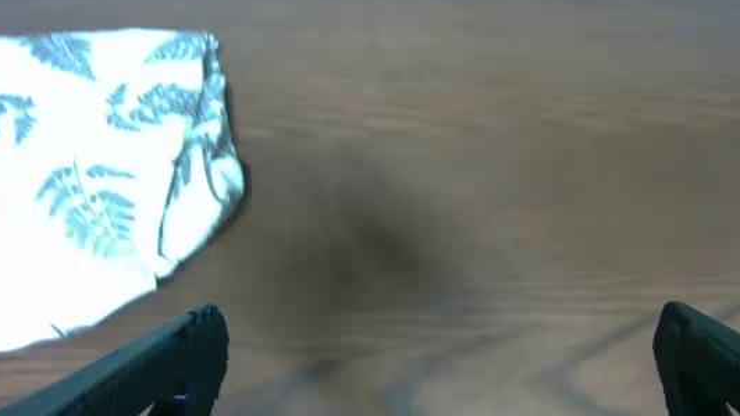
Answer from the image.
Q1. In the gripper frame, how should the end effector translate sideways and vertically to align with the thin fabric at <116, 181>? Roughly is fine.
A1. 8 inches left, 3 inches down.

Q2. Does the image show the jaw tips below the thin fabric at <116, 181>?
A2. Yes.

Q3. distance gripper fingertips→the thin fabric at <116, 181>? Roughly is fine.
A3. 12 inches.

